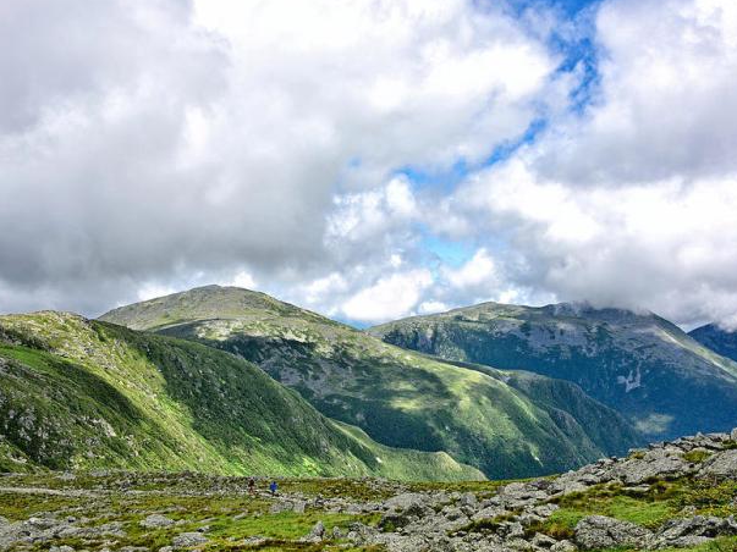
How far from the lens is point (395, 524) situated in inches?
1855

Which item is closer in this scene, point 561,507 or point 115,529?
point 561,507

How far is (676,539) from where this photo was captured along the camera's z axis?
29.6 meters

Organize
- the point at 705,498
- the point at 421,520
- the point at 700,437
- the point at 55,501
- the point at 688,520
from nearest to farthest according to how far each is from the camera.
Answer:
the point at 688,520
the point at 705,498
the point at 421,520
the point at 700,437
the point at 55,501

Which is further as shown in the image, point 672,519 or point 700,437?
point 700,437

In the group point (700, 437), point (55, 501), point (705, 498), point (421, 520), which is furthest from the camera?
point (55, 501)

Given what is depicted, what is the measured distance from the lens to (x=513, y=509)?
4377 centimetres

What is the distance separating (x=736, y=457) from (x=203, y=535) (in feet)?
152

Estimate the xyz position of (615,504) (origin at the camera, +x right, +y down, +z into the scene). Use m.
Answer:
(19.22, 17.77, 40.79)

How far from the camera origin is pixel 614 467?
177ft

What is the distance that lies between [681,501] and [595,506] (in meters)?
5.86

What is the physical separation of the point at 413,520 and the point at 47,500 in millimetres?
63214

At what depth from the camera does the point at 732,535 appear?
28326mm

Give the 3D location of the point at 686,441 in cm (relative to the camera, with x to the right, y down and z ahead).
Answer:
(3590, 1859, 5927)

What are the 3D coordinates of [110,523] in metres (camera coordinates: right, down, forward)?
(-27.31, 26.04, 54.35)

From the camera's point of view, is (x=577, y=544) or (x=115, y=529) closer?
(x=577, y=544)

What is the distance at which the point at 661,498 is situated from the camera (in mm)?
40949

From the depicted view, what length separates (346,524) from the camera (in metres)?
47.1

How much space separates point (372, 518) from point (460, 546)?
49.1ft

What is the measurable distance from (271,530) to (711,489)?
120 feet

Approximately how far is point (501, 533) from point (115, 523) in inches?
1575

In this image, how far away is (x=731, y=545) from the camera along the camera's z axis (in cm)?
2552

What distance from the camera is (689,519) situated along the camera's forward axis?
31.1m
